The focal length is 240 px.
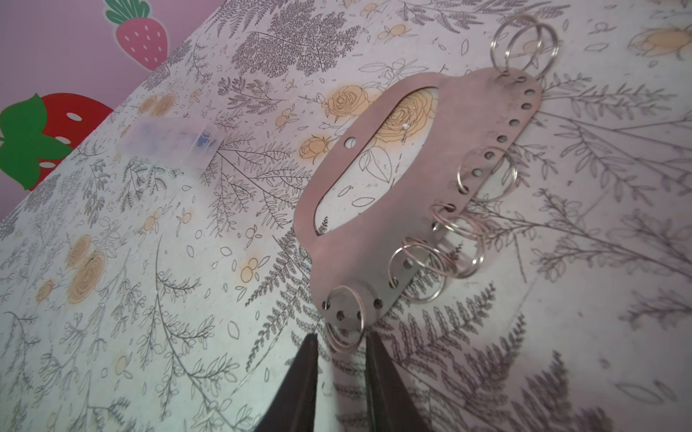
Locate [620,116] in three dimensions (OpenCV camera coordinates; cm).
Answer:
(11.7, -3.7, 10.1)

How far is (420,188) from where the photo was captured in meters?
0.119

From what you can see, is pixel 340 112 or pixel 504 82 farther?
pixel 340 112

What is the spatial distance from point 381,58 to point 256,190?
12.4cm

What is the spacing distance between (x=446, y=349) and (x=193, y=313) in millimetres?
136

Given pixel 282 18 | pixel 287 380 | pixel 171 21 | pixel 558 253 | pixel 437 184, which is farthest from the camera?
pixel 171 21

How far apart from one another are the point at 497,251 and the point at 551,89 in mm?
83

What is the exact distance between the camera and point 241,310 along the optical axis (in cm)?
13.0

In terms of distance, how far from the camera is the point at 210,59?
0.288 m

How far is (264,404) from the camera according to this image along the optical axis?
0.347 feet

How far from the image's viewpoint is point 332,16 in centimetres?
22.3

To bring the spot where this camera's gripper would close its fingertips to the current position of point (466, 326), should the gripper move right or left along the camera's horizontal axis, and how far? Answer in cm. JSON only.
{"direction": "right", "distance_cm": 4.8}

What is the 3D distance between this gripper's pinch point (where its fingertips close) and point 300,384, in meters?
0.028

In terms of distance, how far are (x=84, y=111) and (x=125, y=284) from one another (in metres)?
0.360

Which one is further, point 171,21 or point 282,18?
point 171,21

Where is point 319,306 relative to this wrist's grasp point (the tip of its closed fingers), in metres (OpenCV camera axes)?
(-0.009, -0.008, 0.019)

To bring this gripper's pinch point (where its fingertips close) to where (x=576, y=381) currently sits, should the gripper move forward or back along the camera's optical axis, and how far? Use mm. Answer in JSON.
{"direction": "back", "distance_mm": 19}

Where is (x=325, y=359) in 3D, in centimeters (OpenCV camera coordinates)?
(-0.7, 6.0, 10.4)

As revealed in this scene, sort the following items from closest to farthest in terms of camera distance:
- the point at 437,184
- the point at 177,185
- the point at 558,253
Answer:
1. the point at 558,253
2. the point at 437,184
3. the point at 177,185

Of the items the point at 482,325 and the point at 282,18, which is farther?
the point at 282,18

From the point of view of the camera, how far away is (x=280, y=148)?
0.173 meters

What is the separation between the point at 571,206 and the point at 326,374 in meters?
0.117

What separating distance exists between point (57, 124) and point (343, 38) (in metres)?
0.449

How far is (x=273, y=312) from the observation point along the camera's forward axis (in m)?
0.122

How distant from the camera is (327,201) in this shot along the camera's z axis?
139mm

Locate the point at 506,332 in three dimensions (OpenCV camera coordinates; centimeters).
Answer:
(5.9, 4.1, 8.6)

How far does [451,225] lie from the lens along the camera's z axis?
0.351 ft
